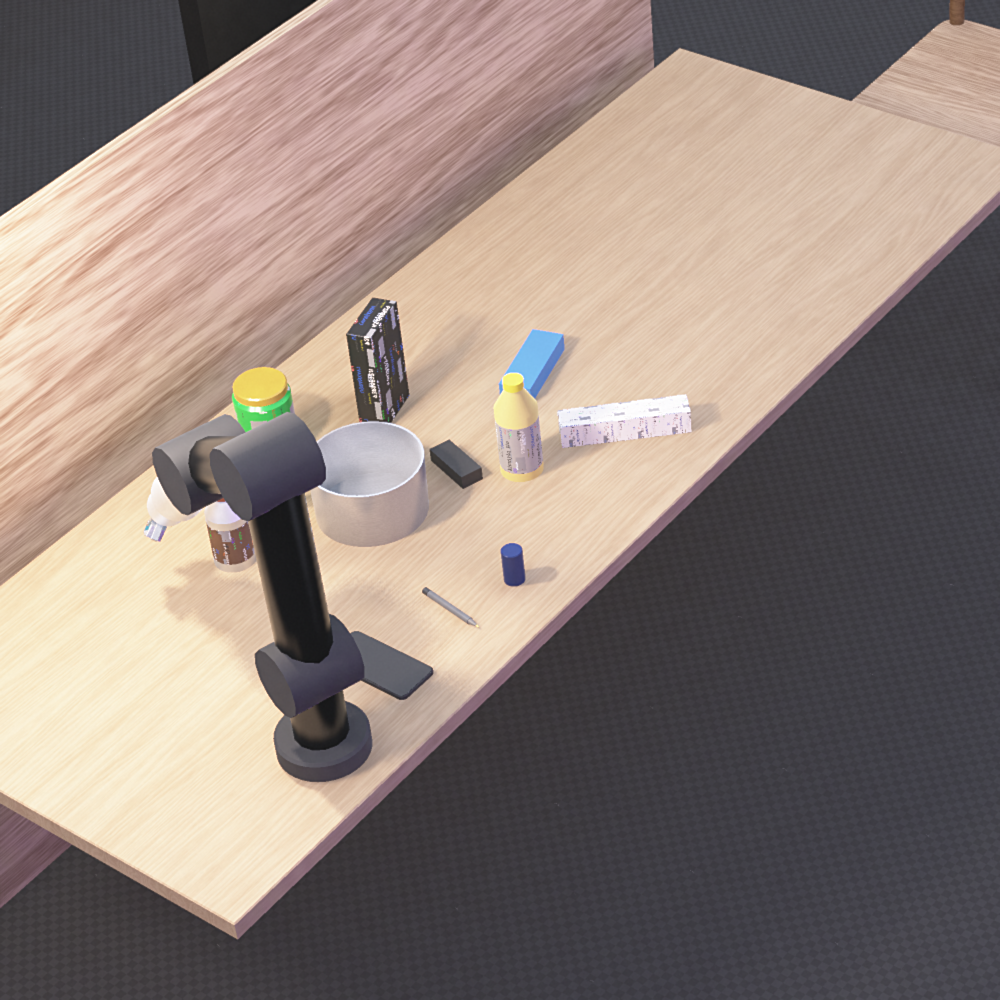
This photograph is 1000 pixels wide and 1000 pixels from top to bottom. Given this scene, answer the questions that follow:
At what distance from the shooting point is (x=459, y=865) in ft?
13.810

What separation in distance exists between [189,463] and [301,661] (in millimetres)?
292

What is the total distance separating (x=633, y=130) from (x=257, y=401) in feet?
3.417

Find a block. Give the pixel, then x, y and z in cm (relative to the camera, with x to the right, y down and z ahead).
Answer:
(536, 359), at (5.5, -21.3, 410.8)

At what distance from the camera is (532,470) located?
154.51 inches

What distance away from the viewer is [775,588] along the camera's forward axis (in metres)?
4.635

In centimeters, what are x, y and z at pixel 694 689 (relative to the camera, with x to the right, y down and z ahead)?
(32.0, 31.2, 446.3)

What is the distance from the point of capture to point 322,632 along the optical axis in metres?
3.387

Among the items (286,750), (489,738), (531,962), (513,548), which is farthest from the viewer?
(489,738)

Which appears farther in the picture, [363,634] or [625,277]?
[625,277]

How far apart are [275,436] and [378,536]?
25.02 inches

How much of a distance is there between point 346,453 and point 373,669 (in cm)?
42.3

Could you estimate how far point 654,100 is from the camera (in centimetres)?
469.8

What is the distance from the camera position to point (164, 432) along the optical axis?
414.2 centimetres

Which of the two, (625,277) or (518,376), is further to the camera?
(625,277)

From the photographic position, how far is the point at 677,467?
12.887ft

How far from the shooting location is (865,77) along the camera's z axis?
5.867 meters

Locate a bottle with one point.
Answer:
(229, 538)

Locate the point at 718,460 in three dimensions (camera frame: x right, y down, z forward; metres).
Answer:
(0.317, -0.057, 3.934)
